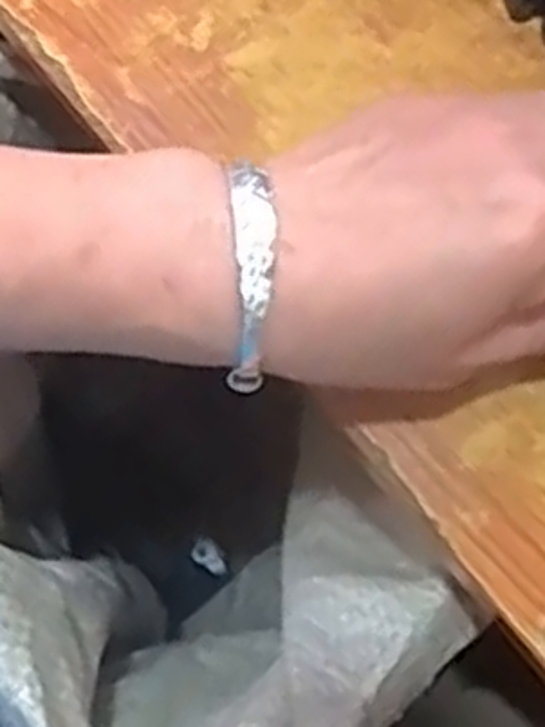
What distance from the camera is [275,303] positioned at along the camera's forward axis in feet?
0.93

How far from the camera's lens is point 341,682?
1.280ft

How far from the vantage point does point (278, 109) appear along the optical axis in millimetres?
366

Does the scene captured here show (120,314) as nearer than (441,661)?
Yes

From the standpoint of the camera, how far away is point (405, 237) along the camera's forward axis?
0.924 feet

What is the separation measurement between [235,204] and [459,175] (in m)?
0.06

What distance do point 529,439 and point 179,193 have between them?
138mm

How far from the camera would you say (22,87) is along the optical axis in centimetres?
44.0

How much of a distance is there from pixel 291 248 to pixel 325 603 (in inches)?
6.93

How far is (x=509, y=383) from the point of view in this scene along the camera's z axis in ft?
1.17

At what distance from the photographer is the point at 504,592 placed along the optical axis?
0.35m

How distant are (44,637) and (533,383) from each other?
168mm

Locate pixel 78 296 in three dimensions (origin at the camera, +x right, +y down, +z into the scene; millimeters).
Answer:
(-48, -17, 283)

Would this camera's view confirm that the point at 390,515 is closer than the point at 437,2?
No

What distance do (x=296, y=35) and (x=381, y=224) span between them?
0.375ft

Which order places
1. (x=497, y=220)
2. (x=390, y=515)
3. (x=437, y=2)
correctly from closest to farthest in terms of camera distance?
(x=497, y=220) → (x=437, y=2) → (x=390, y=515)

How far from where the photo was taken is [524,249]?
0.922 ft

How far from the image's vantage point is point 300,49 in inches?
14.47

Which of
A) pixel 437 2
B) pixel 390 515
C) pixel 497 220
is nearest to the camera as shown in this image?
pixel 497 220

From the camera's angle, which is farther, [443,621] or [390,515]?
[390,515]

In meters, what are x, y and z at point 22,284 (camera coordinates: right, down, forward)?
(-0.062, -0.020, 0.284)

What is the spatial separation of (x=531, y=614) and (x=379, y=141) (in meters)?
0.15

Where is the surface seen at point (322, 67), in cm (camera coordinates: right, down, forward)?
(1.6, -9.7, 36.7)
